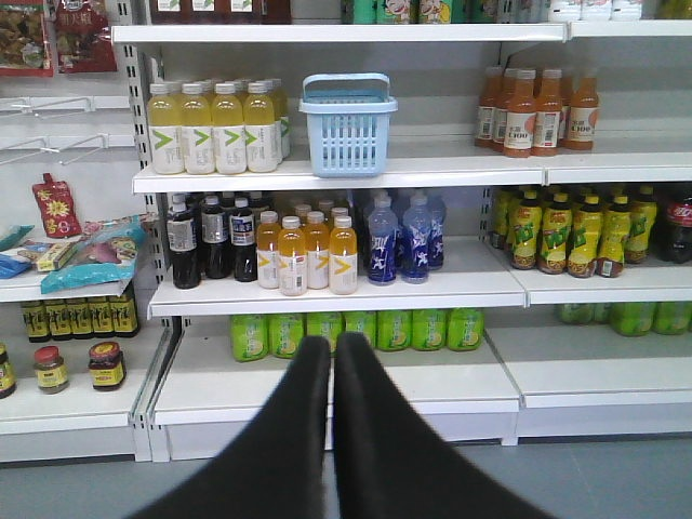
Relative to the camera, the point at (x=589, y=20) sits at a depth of 113 centimetres.
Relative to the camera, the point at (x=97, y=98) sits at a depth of 138 centimetres.
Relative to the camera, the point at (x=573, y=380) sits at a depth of 136 centimetres.
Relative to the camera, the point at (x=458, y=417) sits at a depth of 133 centimetres.
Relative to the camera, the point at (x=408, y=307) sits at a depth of 128 centimetres.
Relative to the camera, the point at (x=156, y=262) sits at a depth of 153 centimetres.
